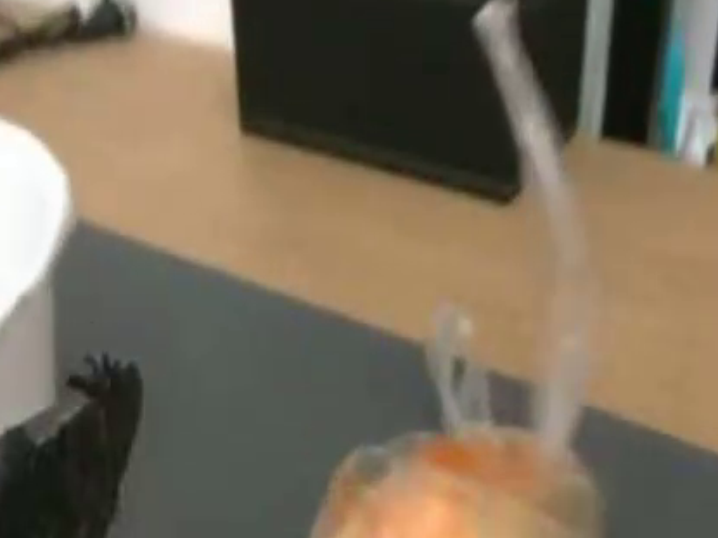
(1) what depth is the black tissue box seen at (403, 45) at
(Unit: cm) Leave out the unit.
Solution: 50.1
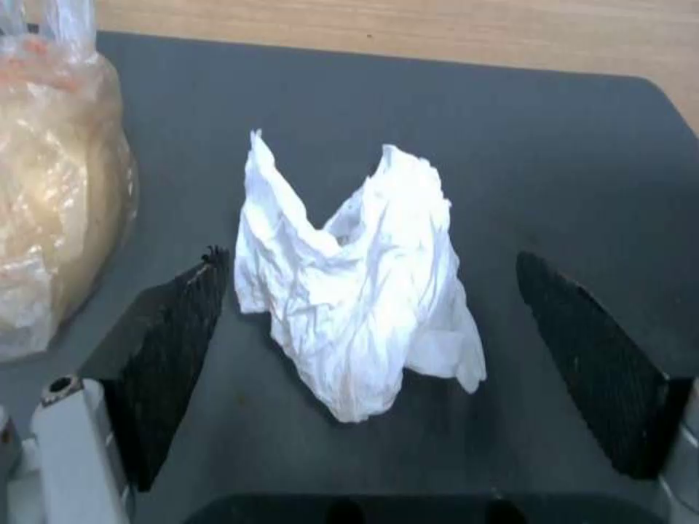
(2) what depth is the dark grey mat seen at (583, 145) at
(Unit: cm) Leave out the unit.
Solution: 22.2
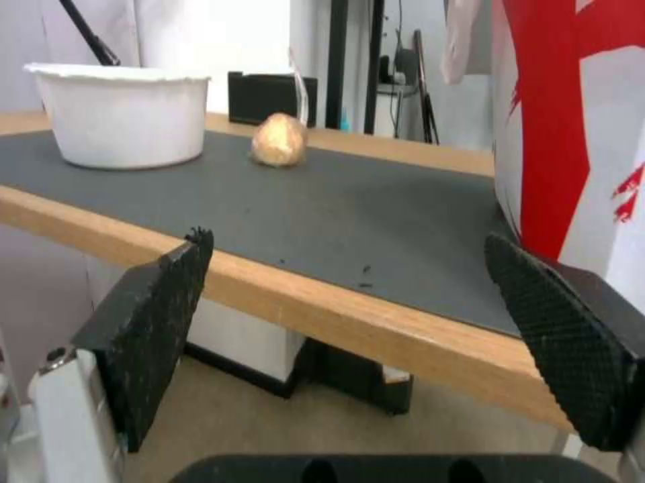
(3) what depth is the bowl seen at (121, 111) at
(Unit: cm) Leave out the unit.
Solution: 40.6
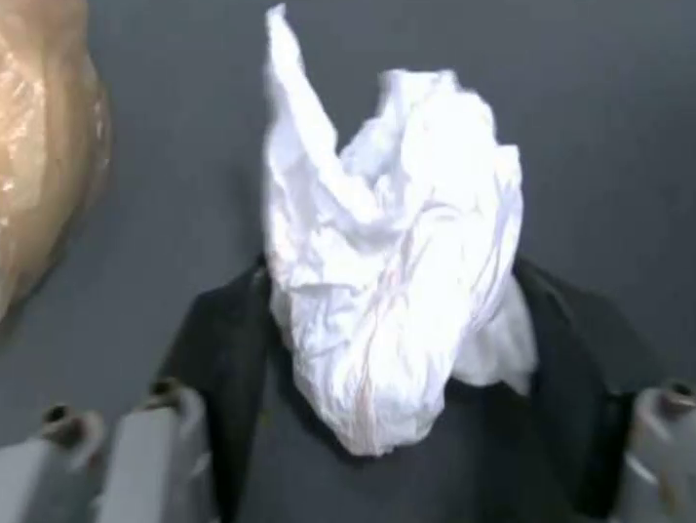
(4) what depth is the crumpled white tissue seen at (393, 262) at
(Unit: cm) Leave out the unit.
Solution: 11.4
